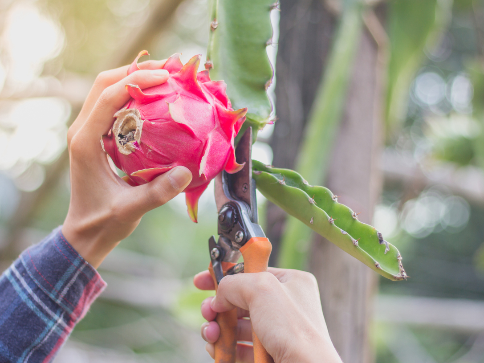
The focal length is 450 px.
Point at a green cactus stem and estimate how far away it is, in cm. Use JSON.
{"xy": [328, 218], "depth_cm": 34.2}
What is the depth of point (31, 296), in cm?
40.3
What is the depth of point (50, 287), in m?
0.40
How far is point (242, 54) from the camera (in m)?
0.41
